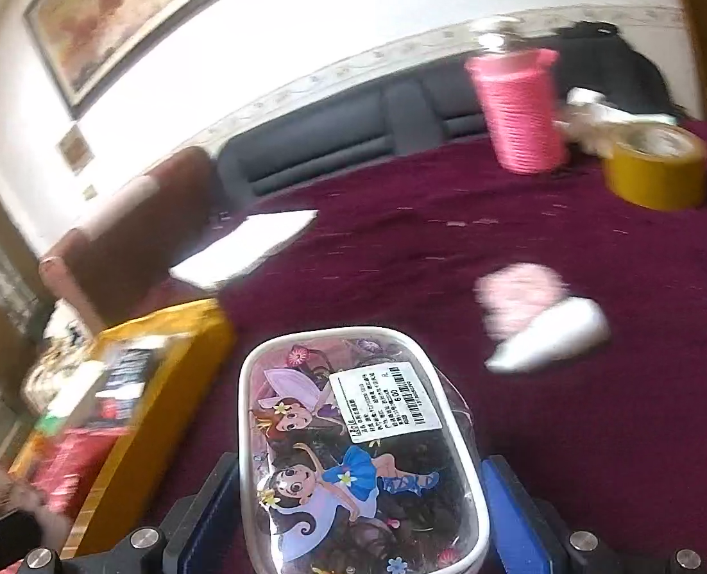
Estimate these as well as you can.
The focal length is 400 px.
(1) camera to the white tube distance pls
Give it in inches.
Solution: It's roughly 7.6 inches from the lens.
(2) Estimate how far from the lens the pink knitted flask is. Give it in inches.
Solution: Maybe 14.4 inches.
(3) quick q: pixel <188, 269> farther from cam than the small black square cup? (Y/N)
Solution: I can't spot any small black square cup.
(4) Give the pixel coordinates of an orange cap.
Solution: I can't find the orange cap in this picture.
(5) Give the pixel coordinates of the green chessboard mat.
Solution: I can't see the green chessboard mat here.
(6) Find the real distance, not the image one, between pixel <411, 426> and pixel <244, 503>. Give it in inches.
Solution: About 2.2 inches, straight-line.
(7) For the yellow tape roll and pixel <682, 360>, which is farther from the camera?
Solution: It would be the yellow tape roll.
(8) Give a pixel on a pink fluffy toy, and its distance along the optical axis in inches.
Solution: <521, 295>, 8.8 inches
